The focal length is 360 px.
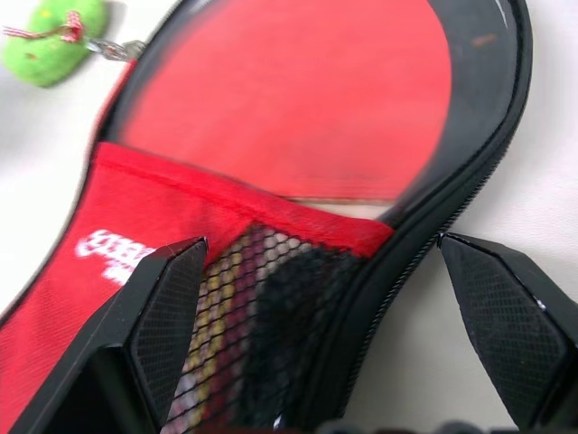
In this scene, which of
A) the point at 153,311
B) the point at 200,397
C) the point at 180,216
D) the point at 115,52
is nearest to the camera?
the point at 153,311

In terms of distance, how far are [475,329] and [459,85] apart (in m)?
0.078

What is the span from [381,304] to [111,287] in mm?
92

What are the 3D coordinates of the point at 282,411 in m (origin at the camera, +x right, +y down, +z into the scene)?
(-0.001, 0.046, 0.084)

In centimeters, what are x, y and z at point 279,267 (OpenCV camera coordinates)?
(-0.1, 1.4, 10.2)

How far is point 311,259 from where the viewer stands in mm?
99

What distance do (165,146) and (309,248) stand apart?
0.283 feet

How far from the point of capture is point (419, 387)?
0.328 feet

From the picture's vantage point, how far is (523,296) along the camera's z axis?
0.067 m

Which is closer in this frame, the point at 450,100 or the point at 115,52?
the point at 450,100

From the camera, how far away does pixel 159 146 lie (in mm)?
153

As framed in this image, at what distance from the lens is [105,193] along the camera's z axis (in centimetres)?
14.2

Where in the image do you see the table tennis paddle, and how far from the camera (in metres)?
(298,100), 0.141 metres

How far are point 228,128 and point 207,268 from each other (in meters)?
0.064

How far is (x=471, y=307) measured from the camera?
0.085 metres

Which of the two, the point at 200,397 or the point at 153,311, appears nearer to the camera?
the point at 153,311

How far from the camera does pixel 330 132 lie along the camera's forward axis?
0.404 ft

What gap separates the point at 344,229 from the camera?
0.324 feet
